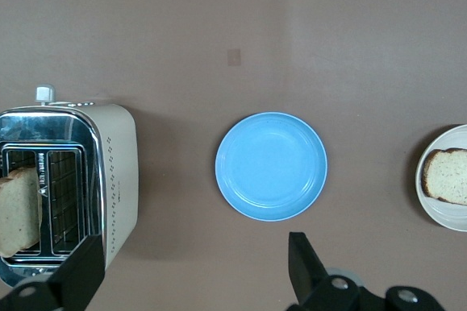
Question: How far forward until the jaws are level with the toaster?
Answer: 23 centimeters.

Question: What move in the plane perpendicular to the gripper's axis makes the tool tip face the toaster head-on?
Answer: 16 centimeters left, 1 centimeter up.

Question: how far forward along the gripper's pointing direction is the bread slice at <10, 209> relative to the finger tips
Answer: 21 centimeters.

